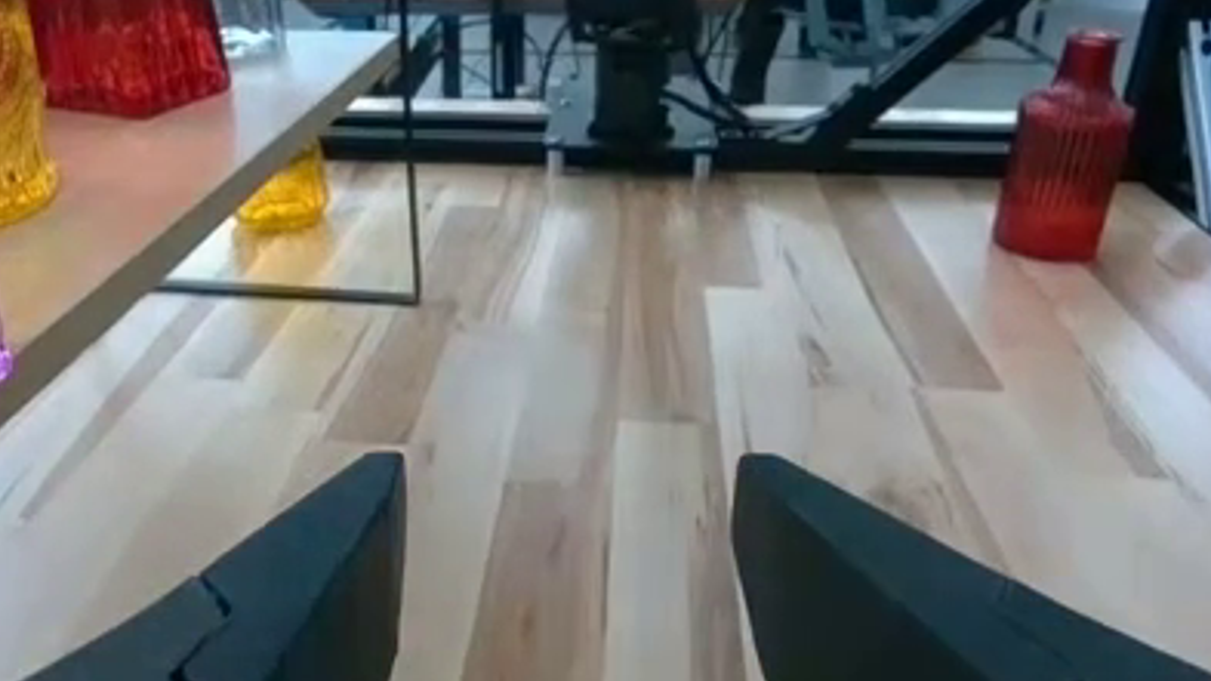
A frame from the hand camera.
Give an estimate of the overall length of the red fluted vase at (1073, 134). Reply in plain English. around 0.128 m
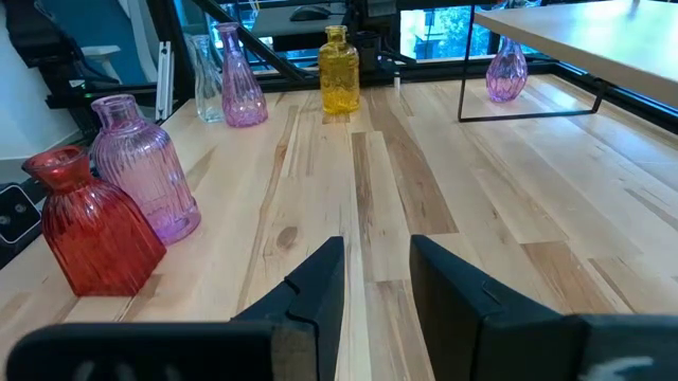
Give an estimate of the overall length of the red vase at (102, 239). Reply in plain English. around 0.118 m
